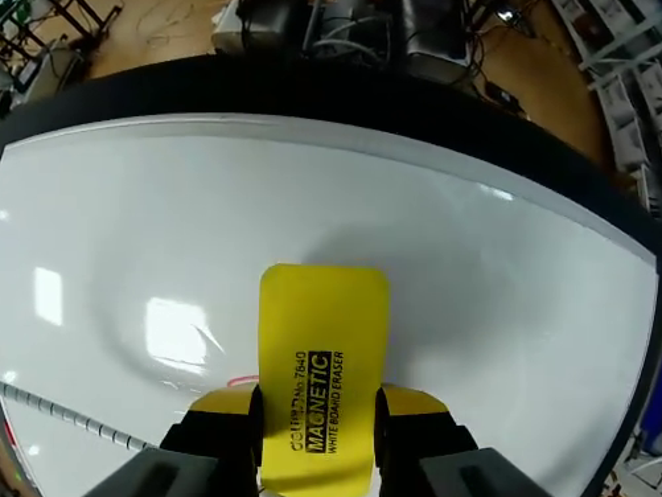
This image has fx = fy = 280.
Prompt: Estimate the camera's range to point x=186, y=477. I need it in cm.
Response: 3.8

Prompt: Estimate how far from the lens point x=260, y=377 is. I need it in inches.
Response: 3.4

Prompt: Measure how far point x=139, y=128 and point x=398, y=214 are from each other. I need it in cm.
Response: 17.9

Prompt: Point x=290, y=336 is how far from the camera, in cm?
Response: 8.9

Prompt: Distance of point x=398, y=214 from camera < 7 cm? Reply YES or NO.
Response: NO

